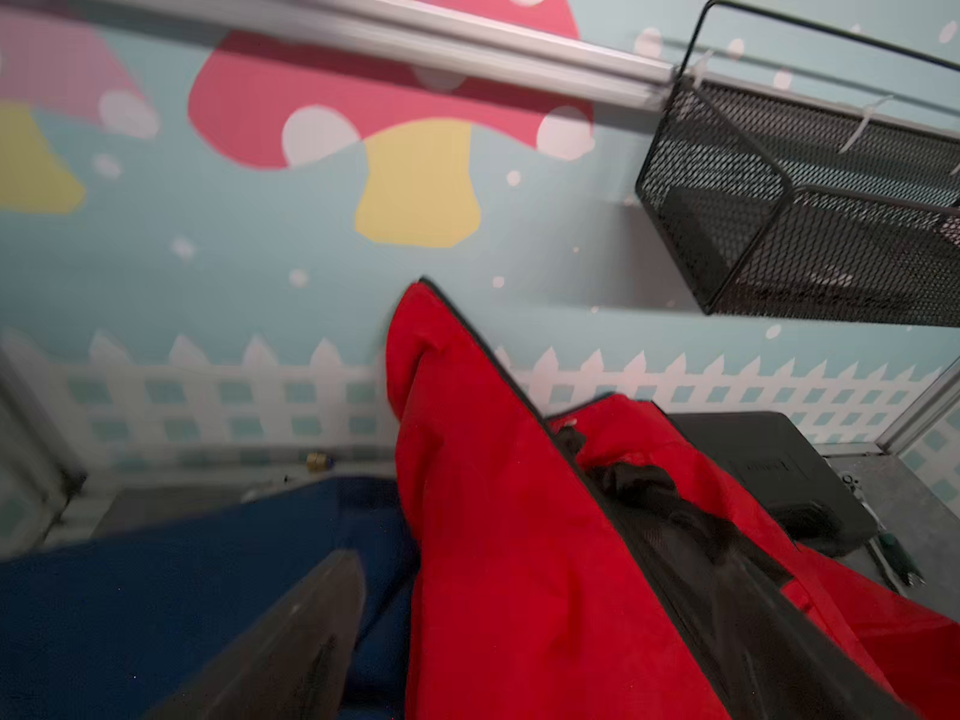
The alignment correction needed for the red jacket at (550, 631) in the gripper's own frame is 1.1 centimetres right and 19.1 centimetres down.
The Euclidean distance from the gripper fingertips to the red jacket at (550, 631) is 21.5 centimetres.
